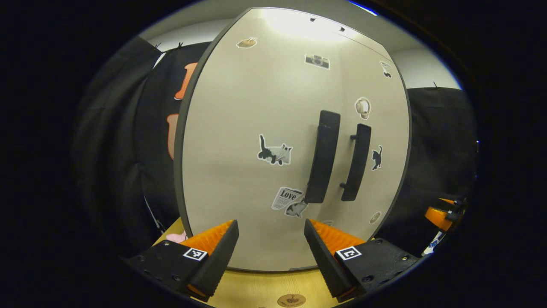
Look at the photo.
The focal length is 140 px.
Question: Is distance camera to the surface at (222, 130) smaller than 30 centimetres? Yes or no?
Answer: yes

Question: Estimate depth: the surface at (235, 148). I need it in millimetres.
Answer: 158

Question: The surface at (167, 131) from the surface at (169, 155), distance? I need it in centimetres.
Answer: 15.3

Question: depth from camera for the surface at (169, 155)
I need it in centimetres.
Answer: 61.9

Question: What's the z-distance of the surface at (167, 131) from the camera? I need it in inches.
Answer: 23.4

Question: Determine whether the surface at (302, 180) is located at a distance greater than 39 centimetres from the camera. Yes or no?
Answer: no

